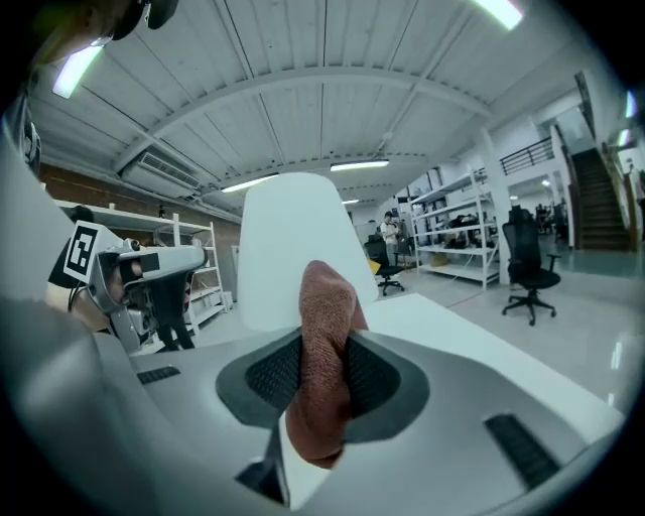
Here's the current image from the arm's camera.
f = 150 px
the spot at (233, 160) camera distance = 2.37m
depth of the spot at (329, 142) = 2.42m
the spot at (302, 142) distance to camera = 2.33m
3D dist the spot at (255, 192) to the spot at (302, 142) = 2.87m
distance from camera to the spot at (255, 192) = 0.18m
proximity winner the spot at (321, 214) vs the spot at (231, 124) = The spot at (321, 214)
